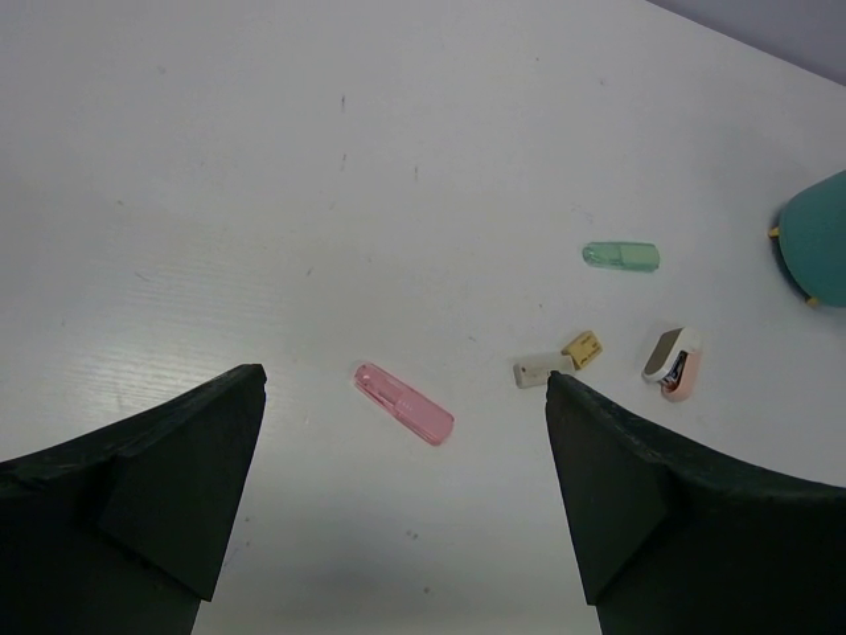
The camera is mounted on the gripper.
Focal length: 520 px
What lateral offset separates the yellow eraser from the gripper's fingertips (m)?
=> That's 0.149 metres to the right.
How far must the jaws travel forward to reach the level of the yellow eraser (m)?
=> About 0.194 metres.
